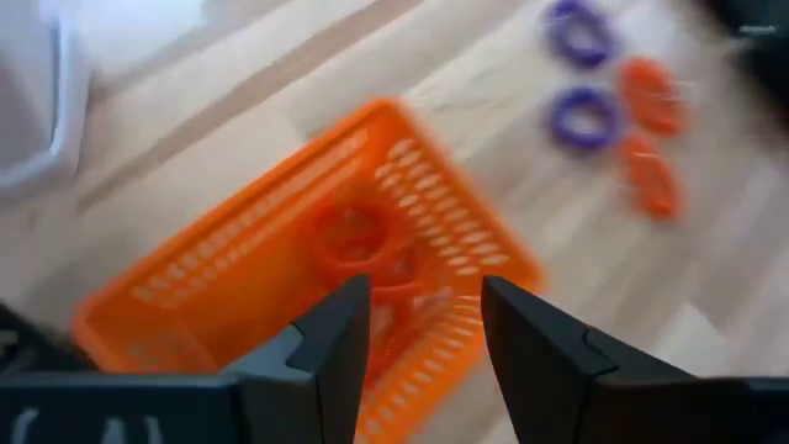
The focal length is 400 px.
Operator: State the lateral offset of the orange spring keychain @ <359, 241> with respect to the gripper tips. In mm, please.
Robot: 30 mm to the left
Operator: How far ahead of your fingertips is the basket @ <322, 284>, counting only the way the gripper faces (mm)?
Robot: 83 mm
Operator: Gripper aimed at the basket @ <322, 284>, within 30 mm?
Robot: no
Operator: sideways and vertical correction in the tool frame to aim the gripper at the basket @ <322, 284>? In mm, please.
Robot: 49 mm to the left, then 41 mm down
